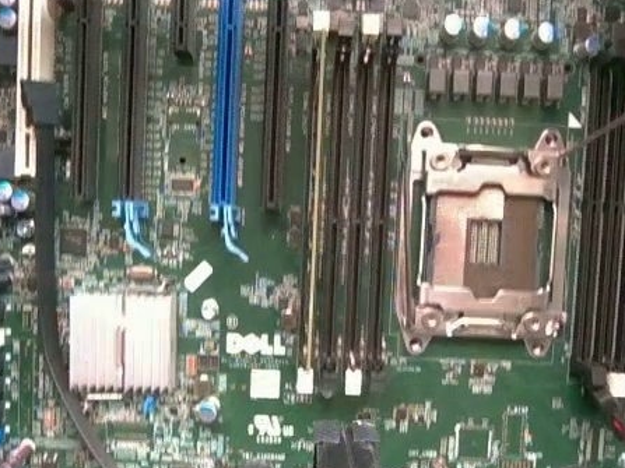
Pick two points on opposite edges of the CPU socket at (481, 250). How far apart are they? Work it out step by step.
True size ≈ 8.5 cm
Opposite edges: (479, 336), (485, 145)
Size in pixels = √((485 - 479)² + (336 - 145)²) = 191 px
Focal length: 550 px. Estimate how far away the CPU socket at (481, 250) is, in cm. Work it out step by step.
Depth = focal length × true size / size in pixels = 550 × 8.5 / 191 = 24.5 cm
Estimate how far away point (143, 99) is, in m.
0.239
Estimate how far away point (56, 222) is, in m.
0.244
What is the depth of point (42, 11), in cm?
22.6
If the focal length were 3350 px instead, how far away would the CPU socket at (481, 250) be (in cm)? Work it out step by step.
Depth = focal length × true size / size in pixels = 3350 × 8.5 / 191 = 149.1 cm
